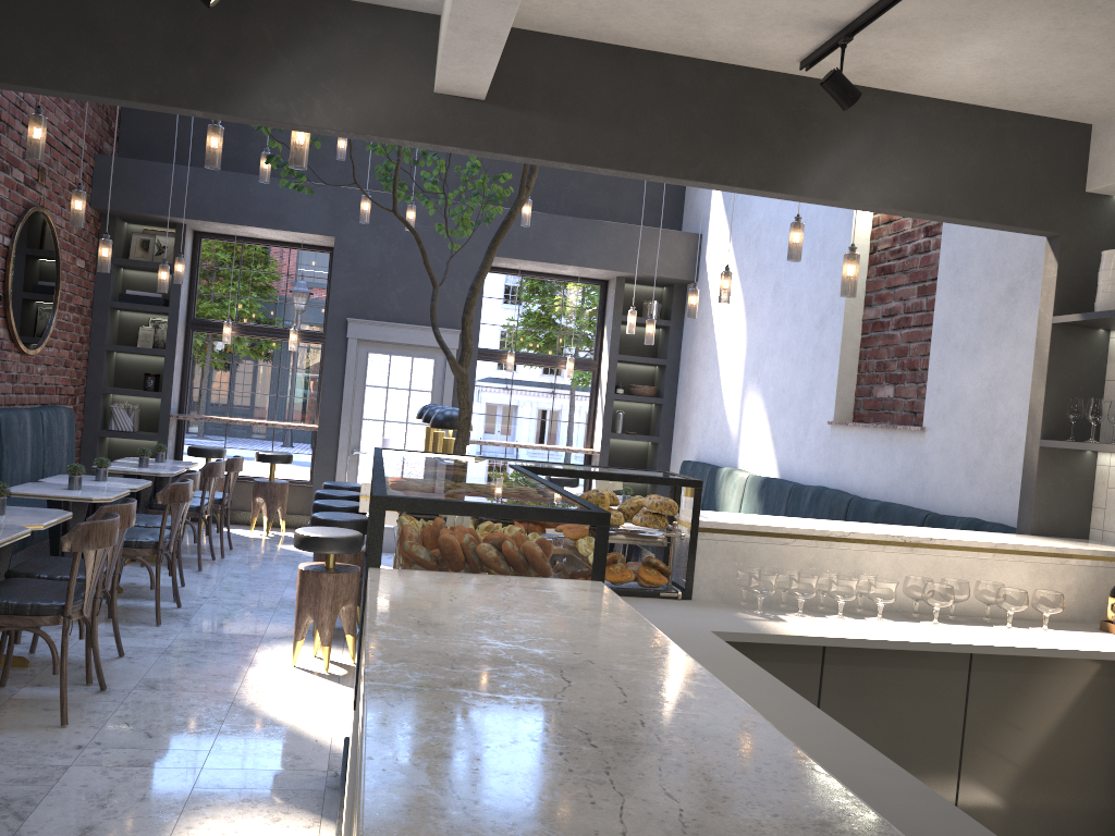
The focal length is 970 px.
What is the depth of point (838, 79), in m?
3.51
